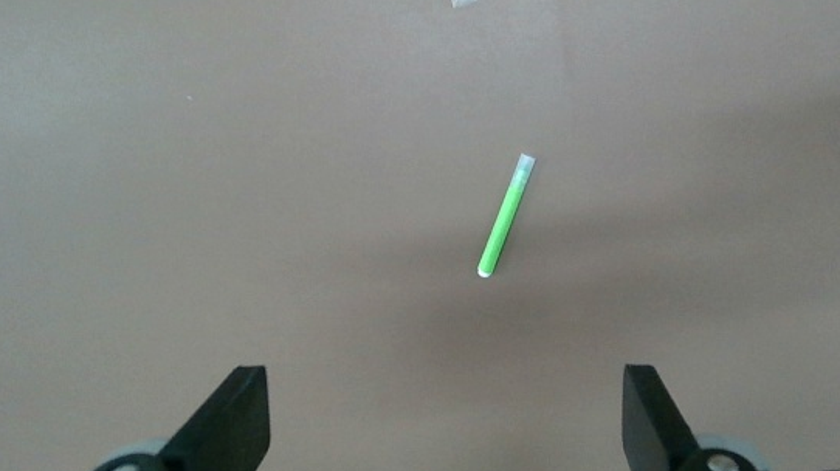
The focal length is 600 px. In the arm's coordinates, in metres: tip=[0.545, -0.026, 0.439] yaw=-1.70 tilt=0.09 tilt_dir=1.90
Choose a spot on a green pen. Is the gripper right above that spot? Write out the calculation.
Green pen: pixel (506, 214)
Where the gripper would land: (509, 155)
Error right in the image ~ -0.005 m
Error up in the image ~ -0.058 m
Image right, in the arm's axes = (cos(yaw), sin(yaw)) = (cos(-1.70), sin(-1.70)) = (-0.129, -0.992)
Image up, in the arm's axes = (-sin(yaw), cos(yaw)) = (0.992, -0.129)
Move = error right * image right + error up * image up = -0.005 * (-0.129, -0.992) + (-0.058) * (0.992, -0.129) = (-0.057, 0.012) m
Goal = tip + move = (0.545, -0.026) + (-0.057, 0.012) = (0.488, -0.014) m
Distance to move = sqrt((-0.057)**2 + 0.012**2) = 0.058 m
Lined up (within 0.02 m)? 0.058 >= 0.02, so no
